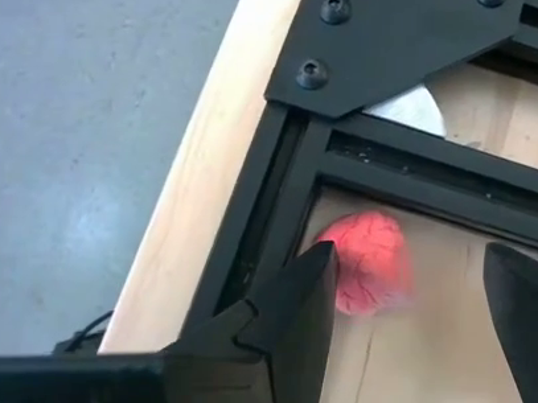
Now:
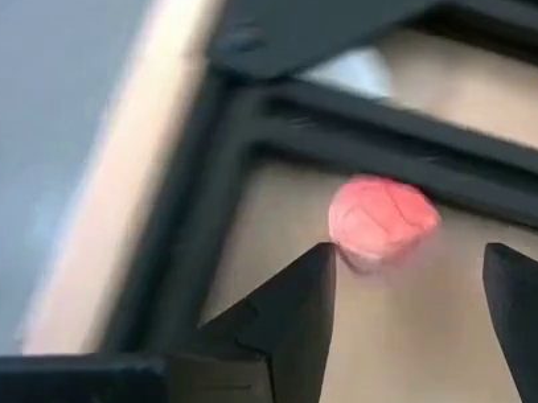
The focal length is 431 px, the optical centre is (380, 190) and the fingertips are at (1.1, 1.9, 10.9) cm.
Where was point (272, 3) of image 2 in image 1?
[338, 42]
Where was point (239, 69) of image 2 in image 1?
[306, 107]
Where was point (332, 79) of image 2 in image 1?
[393, 116]
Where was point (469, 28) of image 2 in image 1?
[529, 64]
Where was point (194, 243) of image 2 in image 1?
[262, 271]
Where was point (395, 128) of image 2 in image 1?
[451, 162]
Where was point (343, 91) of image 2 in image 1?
[403, 128]
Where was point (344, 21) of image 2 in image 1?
[408, 61]
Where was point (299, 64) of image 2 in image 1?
[363, 103]
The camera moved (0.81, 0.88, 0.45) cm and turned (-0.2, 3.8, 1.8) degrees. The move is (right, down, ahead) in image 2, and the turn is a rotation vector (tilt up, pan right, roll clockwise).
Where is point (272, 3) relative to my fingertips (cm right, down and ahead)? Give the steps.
In image 1: (338, 42)
Lens distortion: small
With the camera's turn undone = (338, 42) rotated by (0.2, -3.8, -1.8) degrees = (304, 41)
Parallax in y = 41 - 3 = 38 px
Pixels from centre = 41 - 190 = -149 px
Depth = (focal length × move down - pixels from centre × move ahead) / parallax = (431 × 0.88 - (-149) × 0.45) / 38 = (379.28 - (-67.05)) / 38 = 446.33 / 38 = 11.7 cm
Right of the camera = (x - centre x) × depth / focal length = (272 - 380) × 11.7 / 431 = -2.9 cm
Down from the camera = (y - centre y) × depth / focal length = (3 - 190) × 11.7 / 431 = -5.1 cm
From the fingertips = (right, down, depth) - fingertips = (-2.9, -5.1, 11.7) - (1.1, 1.9, 10.9) = (-4.0, -7.0, 0.8) cm
Between the fingers? no
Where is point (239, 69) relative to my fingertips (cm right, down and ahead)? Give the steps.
In image 1: (306, 107)
Lens distortion: small
With the camera's turn undone = (306, 107) rotated by (0.2, -3.8, -1.8) degrees = (273, 107)
Parallax in y = 107 - 69 = 38 px
Pixels from centre = 107 - 190 = -83 px
Depth = (focal length × move down - pixels from centre × move ahead) / parallax = (431 × 0.88 - (-83) × 0.45) / 38 = (379.28 - (-37.35)) / 38 = 416.63 / 38 = 11.0 cm
Right of the camera = (x - centre x) × depth / focal length = (239 - 380) × 11.0 / 431 = -3.6 cm
Down from the camera = (y - centre y) × depth / focal length = (69 - 190) × 11.0 / 431 = -3.1 cm
From the fingertips = (right, down, depth) - fingertips = (-3.6, -3.1, 11.0) - (1.1, 1.9, 10.9) = (-4.7, -5.0, 0.1) cm
Between the fingers? no
